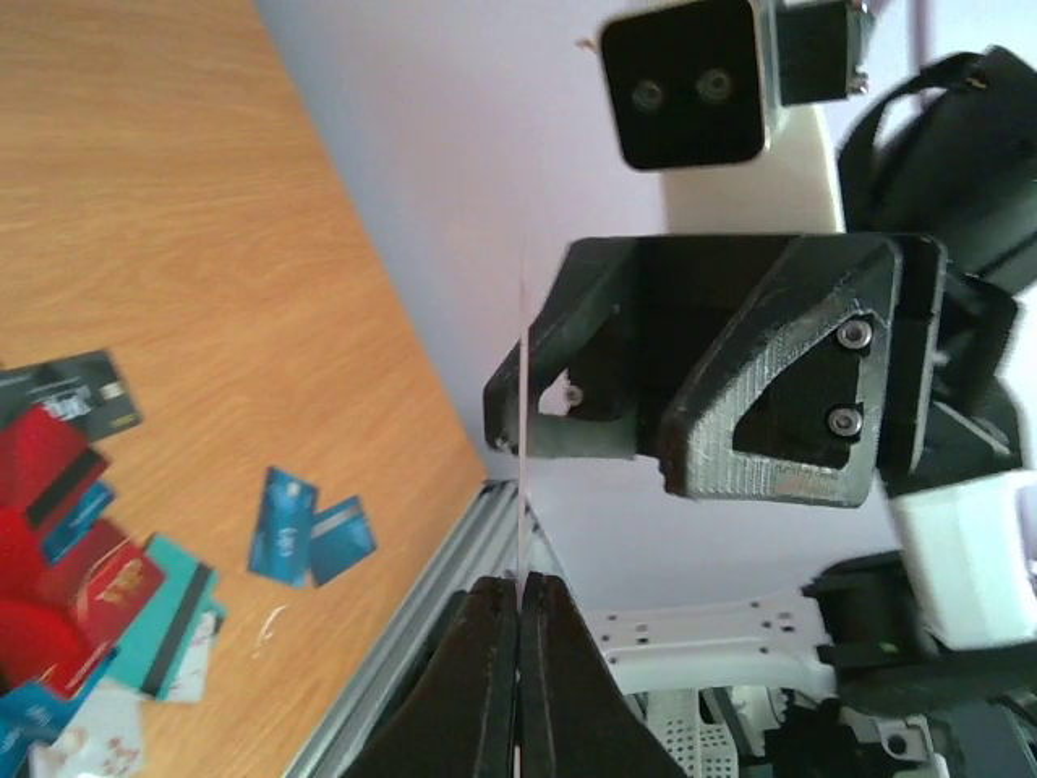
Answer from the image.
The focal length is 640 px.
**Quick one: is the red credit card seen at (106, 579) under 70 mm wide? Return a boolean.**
true

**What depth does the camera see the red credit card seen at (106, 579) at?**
Looks like 360 mm.

